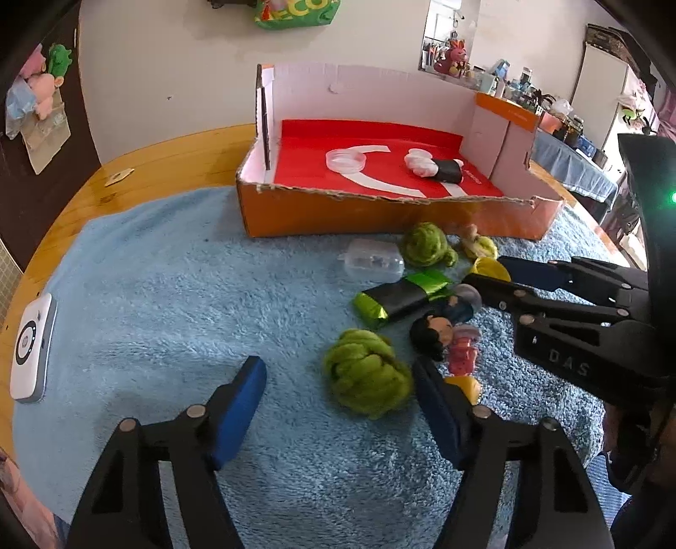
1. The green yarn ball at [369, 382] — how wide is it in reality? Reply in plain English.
Around 1.2 in, I'd say.
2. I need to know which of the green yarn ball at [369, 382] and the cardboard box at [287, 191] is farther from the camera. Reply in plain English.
It would be the cardboard box.
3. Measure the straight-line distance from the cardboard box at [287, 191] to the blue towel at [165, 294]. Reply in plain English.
Estimated: 4.0 in.
